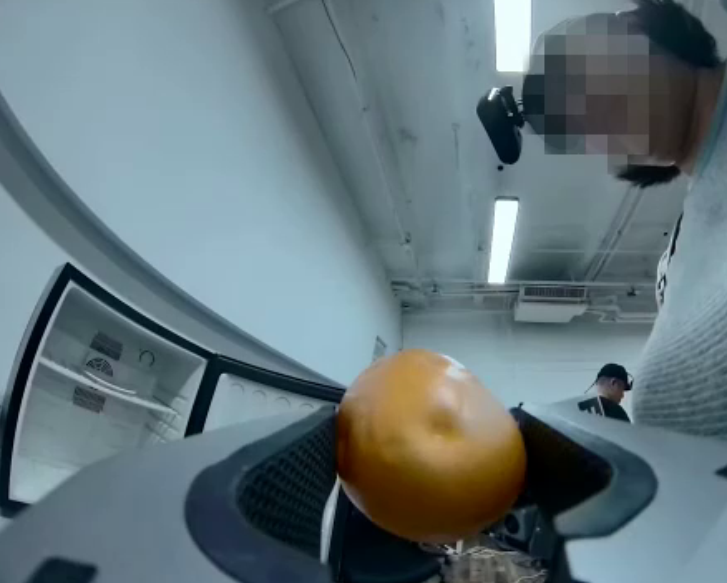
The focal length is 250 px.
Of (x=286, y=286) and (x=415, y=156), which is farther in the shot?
(x=415, y=156)

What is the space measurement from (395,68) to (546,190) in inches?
70.31

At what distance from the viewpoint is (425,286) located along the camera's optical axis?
3.329m

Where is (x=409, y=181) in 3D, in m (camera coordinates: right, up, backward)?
(0.429, 1.114, -2.375)

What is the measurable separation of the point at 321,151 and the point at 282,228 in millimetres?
801

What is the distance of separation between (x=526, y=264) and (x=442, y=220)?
4.557 feet

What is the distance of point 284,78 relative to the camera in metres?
1.470

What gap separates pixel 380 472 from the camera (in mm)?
67

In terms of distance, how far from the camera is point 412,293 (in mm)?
3638

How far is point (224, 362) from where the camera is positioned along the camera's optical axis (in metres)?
0.614

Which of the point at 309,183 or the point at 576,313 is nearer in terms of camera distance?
the point at 309,183

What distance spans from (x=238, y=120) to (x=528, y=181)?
2.407 meters

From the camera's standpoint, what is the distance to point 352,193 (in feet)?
8.105

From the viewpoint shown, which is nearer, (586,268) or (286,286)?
(286,286)

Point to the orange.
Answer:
[429,444]

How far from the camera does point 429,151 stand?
6.674ft

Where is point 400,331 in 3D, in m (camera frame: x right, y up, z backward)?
(0.580, -0.641, -3.944)

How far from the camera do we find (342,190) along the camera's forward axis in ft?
7.673
